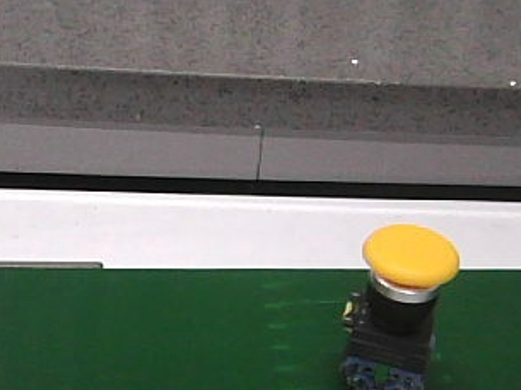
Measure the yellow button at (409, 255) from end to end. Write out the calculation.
True size: about 3.7 cm
Edges: (365, 247), (459, 265)
Size in pixels = sqrt((459 - 365)^2 + (265 - 247)^2) = 96 px
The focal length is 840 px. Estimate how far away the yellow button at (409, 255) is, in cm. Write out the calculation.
Depth = focal length * true size / size in pixels = 840 * 3.7 / 96 = 32.4 cm
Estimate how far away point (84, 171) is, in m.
0.618
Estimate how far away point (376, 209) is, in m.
0.627
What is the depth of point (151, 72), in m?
0.564
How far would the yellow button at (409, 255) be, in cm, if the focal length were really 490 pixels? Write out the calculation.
Depth = focal length * true size / size in pixels = 490 * 3.7 / 96 = 18.9 cm
